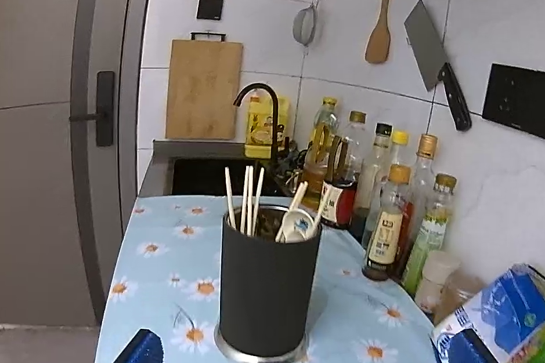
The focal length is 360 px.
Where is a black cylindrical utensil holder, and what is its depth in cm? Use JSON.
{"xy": [266, 279], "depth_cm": 35.2}
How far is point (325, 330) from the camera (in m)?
0.476
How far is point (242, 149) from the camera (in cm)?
128.5
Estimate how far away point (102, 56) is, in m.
1.000
